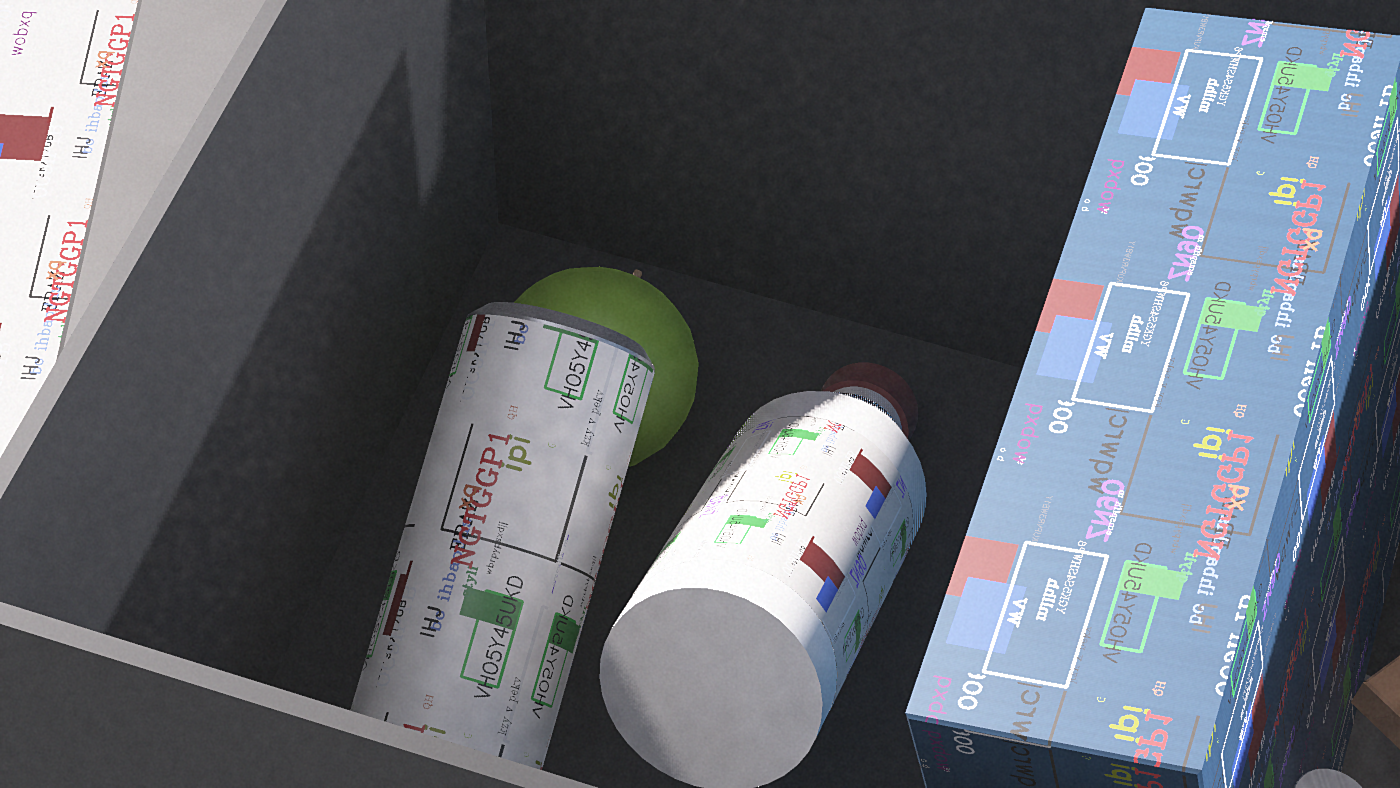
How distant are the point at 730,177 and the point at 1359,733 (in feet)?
0.80

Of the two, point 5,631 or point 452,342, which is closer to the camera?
point 5,631

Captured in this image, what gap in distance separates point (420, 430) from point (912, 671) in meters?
0.17

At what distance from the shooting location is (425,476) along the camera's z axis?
84.8 cm

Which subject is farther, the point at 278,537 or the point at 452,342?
the point at 452,342

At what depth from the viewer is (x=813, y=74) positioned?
2.940ft

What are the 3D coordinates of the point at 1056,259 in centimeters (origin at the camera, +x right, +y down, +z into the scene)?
(10.3, -3.9, 92.4)

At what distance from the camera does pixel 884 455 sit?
0.87 meters

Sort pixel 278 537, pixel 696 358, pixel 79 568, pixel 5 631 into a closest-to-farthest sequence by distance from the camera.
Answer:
pixel 5 631, pixel 79 568, pixel 278 537, pixel 696 358

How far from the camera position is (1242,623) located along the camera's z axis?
2.207 ft

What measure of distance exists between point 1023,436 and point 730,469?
0.502 feet

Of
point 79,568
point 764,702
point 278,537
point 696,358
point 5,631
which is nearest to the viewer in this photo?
point 5,631

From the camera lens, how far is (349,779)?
66.0 centimetres

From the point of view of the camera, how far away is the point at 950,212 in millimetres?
923

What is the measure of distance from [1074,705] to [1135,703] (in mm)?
13

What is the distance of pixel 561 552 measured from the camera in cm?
83.6

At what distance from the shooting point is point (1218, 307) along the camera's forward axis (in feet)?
2.38

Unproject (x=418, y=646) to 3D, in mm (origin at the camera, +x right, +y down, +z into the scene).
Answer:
(-73, 65, 827)

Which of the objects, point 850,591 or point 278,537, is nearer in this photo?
point 850,591

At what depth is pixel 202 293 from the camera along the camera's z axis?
29.93 inches

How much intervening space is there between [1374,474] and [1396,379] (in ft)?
0.09

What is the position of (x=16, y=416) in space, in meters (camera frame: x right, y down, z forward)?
(-0.393, 0.013, 1.835)

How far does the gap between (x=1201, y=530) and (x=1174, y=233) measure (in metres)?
0.08
